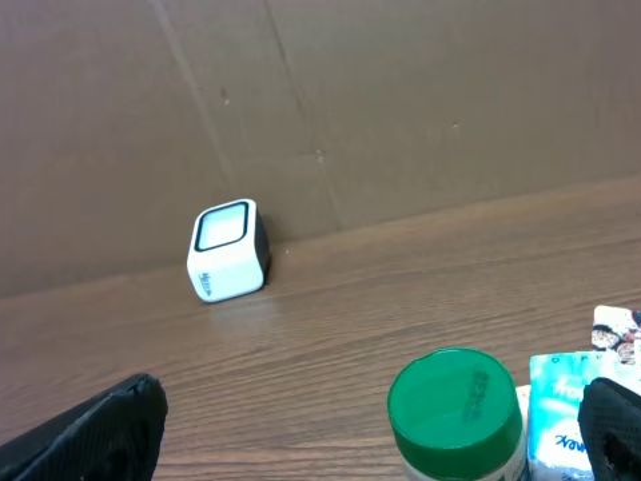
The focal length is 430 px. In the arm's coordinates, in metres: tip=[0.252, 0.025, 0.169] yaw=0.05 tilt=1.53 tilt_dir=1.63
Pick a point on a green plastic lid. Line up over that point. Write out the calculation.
Green plastic lid: pixel (454, 414)
Where the gripper would land: below the image
Offset right in the image ≈ 0.012 m
Offset up in the image ≈ 0.078 m
Image right, in the arm's axes = (cos(yaw), sin(yaw)) = (cos(0.05), sin(0.05)) = (0.999, 0.050)
Image up, in the arm's axes = (-sin(yaw), cos(yaw)) = (-0.050, 0.999)
Move = offset right × image right + offset up × image up = 0.012 × (0.999, 0.050) + 0.078 × (-0.050, 0.999) = (0.008, 0.079) m
New position = tip + move = (0.252, 0.025) + (0.008, 0.079) = (0.260, 0.104) m
Length of the move = √(0.008² + 0.079²) = 0.079 m
Lined up to begin with (within 0.02 m)? 0.079 ≥ 0.02, so no
